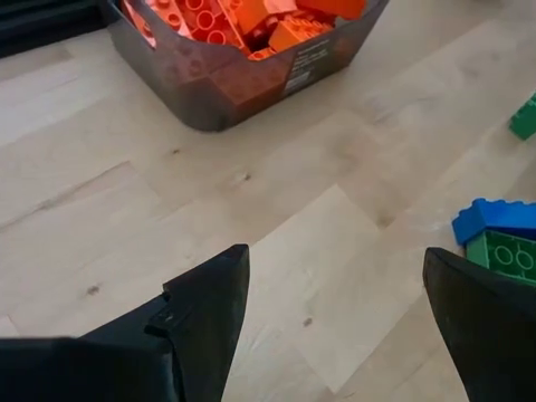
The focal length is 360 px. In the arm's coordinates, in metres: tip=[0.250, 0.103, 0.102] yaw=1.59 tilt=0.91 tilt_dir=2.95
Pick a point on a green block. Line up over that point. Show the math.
Green block: at (526, 260)
Spot straight below the gripper: (269, 339)
Gap right in the picture ≈ 0.176 m
Gap up in the picture ≈ 0.055 m
Picture right, in the arm's axes = (cos(yaw), sin(yaw)) = (cos(1.59), sin(1.59)) = (-0.019, 1.000)
Picture up, in the arm's axes = (-sin(yaw), cos(yaw)) = (-1.000, -0.019)
Move = gap right · picture right + gap up · picture up = 0.176 · (-0.019, 1.000) + 0.055 · (-1.000, -0.019) = (-0.058, 0.175) m
Target = tip + move = (0.250, 0.103) + (-0.058, 0.175) = (0.192, 0.278) m
Distance to move = √((-0.058)² + 0.175²) = 0.184 m
Already lined up (within 0.02 m)? 0.184 ≥ 0.02, so no
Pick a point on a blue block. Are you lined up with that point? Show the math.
Blue block: at (528, 221)
Spot straight below the gripper: (269, 339)
Gap right in the picture ≈ 0.174 m
Gap up in the picture ≈ 0.079 m
Picture right, in the arm's axes = (cos(yaw), sin(yaw)) = (cos(1.59), sin(1.59)) = (-0.019, 1.000)
Picture up, in the arm's axes = (-sin(yaw), cos(yaw)) = (-1.000, -0.019)
Move = gap right · picture right + gap up · picture up = 0.174 · (-0.019, 1.000) + 0.079 · (-1.000, -0.019) = (-0.082, 0.172) m
Target = tip + move = (0.250, 0.103) + (-0.082, 0.172) = (0.168, 0.275) m
Distance to move = √((-0.082)² + 0.172²) = 0.191 m
Lined up (within 0.02 m)? 0.191 ≥ 0.02, so no
